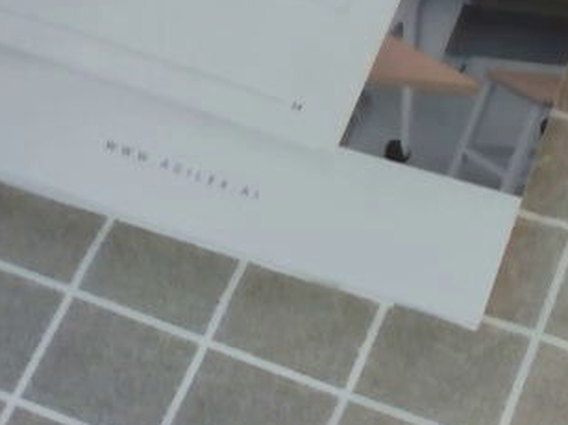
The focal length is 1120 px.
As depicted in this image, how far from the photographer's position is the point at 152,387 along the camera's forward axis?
1.150ft

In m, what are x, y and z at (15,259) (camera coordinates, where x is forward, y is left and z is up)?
(0.375, 0.088, -0.016)

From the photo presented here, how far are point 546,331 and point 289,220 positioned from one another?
0.089 metres

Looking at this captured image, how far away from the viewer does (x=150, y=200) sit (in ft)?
1.211

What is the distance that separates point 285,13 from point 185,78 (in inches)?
1.62

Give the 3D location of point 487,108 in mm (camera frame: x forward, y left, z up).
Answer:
(368, -67, 34)

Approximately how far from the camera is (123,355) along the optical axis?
0.356 meters

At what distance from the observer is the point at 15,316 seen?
0.366 m

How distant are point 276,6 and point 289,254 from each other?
0.292 feet

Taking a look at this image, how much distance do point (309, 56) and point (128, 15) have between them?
6.4 centimetres

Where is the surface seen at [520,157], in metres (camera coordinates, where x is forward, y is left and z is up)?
(0.359, -0.076, 0.018)

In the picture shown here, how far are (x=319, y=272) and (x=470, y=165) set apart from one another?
6.0 cm

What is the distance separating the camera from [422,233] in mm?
352

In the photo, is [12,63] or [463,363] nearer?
[463,363]

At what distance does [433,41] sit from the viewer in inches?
15.01

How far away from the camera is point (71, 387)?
13.92 inches

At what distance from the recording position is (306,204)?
362mm

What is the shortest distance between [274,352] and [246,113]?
3.16 inches

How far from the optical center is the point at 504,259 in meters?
0.355

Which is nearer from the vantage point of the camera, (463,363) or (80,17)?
(463,363)
